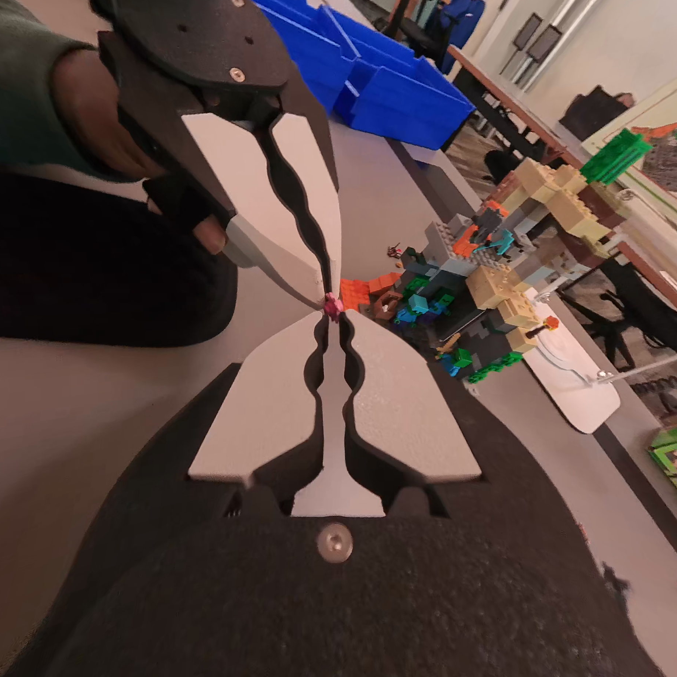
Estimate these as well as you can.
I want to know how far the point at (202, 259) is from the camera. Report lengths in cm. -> 23 centimeters
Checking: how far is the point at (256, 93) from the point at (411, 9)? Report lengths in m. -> 4.92 meters
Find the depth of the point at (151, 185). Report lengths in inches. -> 5 inches
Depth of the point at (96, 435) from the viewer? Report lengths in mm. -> 164 millimeters
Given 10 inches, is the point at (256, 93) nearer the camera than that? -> yes
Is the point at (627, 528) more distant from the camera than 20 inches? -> no
